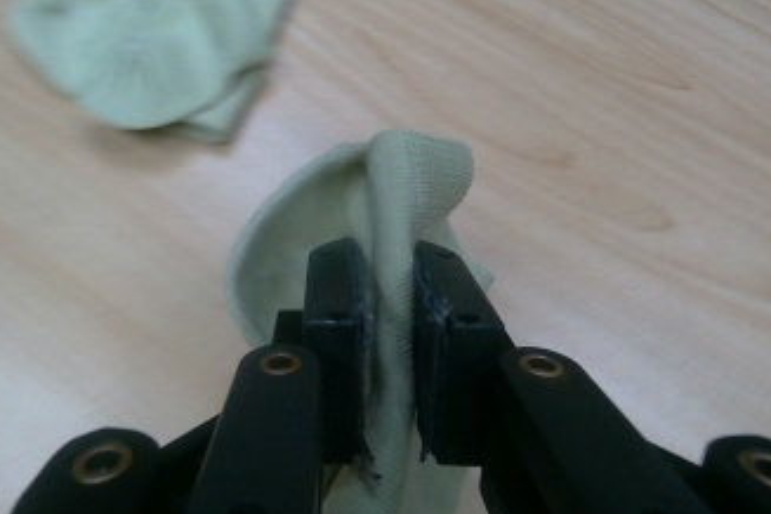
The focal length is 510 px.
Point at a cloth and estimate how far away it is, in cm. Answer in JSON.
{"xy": [152, 45], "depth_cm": 19.8}
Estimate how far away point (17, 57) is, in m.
0.195
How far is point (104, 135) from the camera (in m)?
0.185
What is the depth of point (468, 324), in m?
0.073
